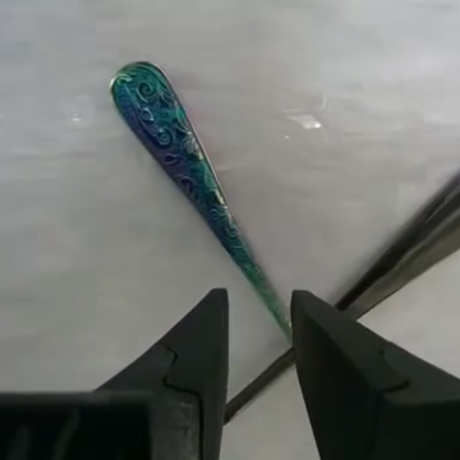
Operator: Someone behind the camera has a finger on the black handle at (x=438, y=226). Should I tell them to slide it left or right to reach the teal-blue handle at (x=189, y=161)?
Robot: left
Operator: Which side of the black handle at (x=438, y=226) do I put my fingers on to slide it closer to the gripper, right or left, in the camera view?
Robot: right
